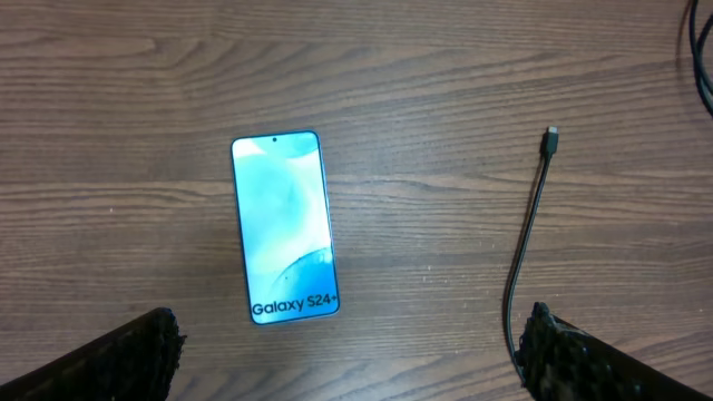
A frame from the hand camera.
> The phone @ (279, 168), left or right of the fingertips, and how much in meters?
0.066 m left
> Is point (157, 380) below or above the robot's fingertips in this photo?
below
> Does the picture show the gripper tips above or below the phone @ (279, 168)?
below
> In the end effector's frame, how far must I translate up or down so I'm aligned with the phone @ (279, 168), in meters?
0.038 m down
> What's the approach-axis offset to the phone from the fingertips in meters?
0.215 m
